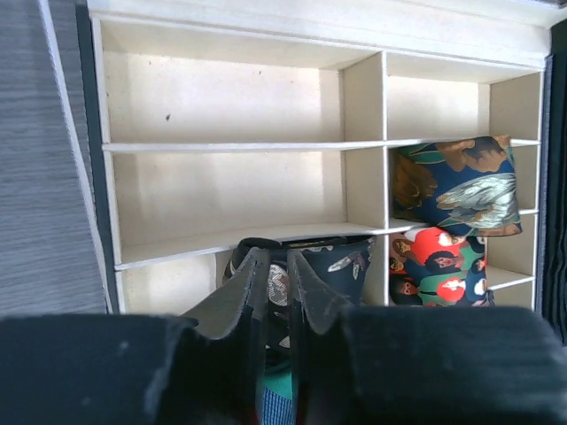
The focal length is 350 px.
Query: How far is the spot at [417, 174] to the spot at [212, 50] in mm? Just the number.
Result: 156
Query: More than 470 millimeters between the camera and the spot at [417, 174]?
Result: No
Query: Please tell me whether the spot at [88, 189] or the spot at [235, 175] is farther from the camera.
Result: spot at [235, 175]
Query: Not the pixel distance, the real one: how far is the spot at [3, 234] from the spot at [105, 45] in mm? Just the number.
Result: 117
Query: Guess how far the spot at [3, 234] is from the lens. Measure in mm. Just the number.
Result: 188
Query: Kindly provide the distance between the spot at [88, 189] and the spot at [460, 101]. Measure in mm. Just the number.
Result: 300
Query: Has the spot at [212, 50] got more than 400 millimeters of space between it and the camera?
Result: No
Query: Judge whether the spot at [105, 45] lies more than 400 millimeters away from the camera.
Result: No
